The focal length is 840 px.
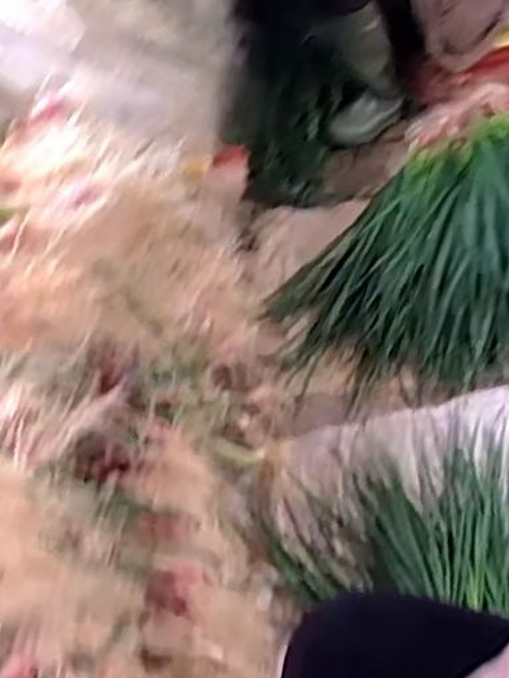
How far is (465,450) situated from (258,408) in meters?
0.365

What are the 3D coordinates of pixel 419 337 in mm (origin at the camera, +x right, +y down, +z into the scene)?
(263, -2, 1303)

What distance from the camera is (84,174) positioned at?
0.616 meters

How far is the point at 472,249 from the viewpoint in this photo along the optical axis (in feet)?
4.253

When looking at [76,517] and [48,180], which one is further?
[48,180]

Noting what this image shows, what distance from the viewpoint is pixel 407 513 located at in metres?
1.061

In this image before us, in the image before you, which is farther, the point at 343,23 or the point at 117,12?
the point at 343,23

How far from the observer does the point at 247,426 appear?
93.8cm

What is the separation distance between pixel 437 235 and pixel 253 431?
574 mm

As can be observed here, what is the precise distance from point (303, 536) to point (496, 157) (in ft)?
2.468

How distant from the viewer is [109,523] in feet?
1.801

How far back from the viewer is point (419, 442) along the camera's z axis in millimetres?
1174

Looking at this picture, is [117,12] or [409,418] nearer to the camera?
[117,12]

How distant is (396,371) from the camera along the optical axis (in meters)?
1.276

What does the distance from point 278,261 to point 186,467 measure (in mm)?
815

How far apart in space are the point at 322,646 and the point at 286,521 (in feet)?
1.928

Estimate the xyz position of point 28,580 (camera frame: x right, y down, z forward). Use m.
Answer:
(-0.120, 0.131, 0.464)

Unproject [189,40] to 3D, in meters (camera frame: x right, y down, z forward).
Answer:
(-0.070, -0.347, 1.029)

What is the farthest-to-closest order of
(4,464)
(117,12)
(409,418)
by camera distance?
(409,418) → (117,12) → (4,464)

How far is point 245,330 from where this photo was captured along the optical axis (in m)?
0.944

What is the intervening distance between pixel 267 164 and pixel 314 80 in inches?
7.58

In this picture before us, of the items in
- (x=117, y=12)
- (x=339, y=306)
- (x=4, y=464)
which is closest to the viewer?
(x=4, y=464)

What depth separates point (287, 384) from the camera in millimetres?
1277
